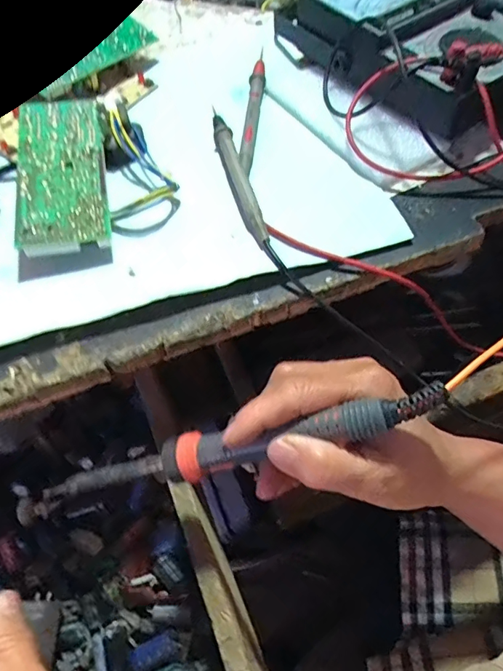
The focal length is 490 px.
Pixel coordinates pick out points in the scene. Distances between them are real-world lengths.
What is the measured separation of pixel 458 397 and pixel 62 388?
25.1 cm

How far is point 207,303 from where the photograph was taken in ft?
0.947

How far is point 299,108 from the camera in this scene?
367 millimetres

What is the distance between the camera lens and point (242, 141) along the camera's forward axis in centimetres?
34.8

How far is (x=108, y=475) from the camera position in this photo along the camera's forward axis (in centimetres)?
28.4

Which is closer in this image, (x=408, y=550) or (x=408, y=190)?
(x=408, y=190)

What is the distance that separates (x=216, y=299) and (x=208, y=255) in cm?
3.0

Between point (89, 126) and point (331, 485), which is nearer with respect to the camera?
point (331, 485)

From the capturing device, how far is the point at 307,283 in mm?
291

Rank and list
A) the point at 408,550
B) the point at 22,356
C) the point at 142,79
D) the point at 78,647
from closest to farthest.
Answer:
the point at 22,356
the point at 78,647
the point at 142,79
the point at 408,550

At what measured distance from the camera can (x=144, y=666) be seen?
0.310 m

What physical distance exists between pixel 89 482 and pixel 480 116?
13.11 inches

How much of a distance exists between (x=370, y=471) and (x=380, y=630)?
0.530 m

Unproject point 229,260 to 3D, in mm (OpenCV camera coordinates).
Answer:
(-13, -45, 294)

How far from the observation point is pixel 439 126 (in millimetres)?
329

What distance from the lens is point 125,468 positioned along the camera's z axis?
28.3cm

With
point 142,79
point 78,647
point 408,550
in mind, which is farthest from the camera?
point 408,550

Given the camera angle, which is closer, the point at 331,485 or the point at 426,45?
the point at 331,485

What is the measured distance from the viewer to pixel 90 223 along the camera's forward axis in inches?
11.78

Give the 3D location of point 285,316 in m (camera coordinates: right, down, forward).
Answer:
(0.021, -0.011, 0.296)

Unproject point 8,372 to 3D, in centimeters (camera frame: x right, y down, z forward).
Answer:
(-13.2, 2.0, 27.1)

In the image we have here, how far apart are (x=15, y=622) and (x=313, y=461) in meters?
0.174

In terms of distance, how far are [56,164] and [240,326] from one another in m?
0.165
